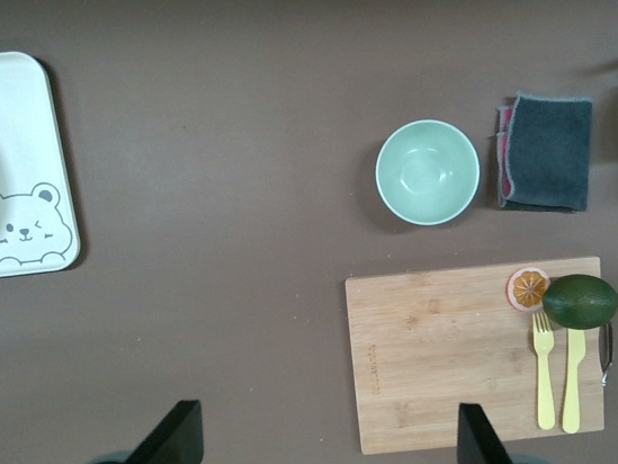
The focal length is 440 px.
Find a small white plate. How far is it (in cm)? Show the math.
Pixel: (38, 228)
Edge pixels: (39, 64), (39, 271)
Apparent size = 271 − 64 = 207 px
Physical size ≈ 25.4 cm
Distance = focal length × physical size / apparent size = 440 × 25.4 / 207 = 54.0 cm
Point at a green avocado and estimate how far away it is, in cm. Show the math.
Pixel: (579, 301)
Edge pixels: (580, 274), (580, 329)
Apparent size = 329 − 274 = 55 px
Physical size ≈ 6.5 cm
Distance = focal length × physical size / apparent size = 440 × 6.5 / 55 = 52.0 cm
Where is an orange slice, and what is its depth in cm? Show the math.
Pixel: (529, 282)
Edge pixels: (519, 310), (533, 267)
Apparent size = √((533 − 519)² + (310 − 267)²) = 45 px
Physical size ≈ 5.7 cm
Distance = focal length × physical size / apparent size = 440 × 5.7 / 45 = 55.7 cm
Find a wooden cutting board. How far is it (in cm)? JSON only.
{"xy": [439, 337], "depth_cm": 56.2}
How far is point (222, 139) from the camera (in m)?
0.545
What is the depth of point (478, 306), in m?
0.559
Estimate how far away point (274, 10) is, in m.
0.530
